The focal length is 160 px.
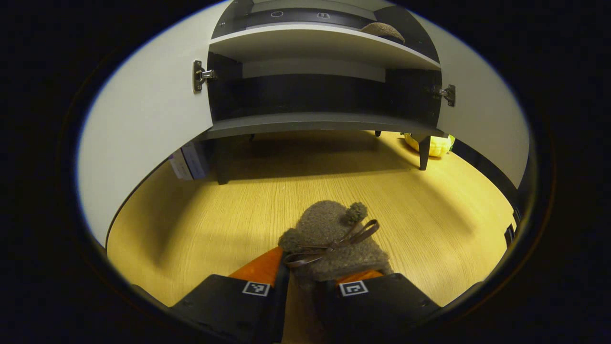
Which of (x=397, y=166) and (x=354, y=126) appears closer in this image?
(x=354, y=126)

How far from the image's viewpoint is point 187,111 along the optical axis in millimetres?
132

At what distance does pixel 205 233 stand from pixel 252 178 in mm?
157

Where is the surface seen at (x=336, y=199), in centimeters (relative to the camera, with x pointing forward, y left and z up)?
(24.5, -5.2, -4.8)

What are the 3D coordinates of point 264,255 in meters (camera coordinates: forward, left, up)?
(0.114, 0.036, -0.082)

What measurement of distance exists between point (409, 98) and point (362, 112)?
0.173 m

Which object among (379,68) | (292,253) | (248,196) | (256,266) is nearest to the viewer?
(256,266)

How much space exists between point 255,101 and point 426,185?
0.534m

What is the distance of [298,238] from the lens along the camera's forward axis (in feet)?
0.426

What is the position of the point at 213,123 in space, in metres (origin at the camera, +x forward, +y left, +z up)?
(0.229, 0.167, 0.103)

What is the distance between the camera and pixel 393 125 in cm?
22.3

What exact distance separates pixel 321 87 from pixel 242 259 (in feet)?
1.691

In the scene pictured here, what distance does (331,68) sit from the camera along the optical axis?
36.9 cm

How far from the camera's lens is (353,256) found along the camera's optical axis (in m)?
0.097

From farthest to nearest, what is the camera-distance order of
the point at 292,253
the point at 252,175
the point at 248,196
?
the point at 252,175 → the point at 248,196 → the point at 292,253

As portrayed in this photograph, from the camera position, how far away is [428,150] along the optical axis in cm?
27.9

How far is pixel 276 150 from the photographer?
0.407m

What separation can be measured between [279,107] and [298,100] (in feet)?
0.396

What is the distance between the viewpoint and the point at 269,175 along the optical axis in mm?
307

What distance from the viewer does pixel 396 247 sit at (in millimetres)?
155

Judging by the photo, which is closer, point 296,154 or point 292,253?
point 292,253

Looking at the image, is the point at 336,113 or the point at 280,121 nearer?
the point at 280,121

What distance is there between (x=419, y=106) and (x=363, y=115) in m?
0.183
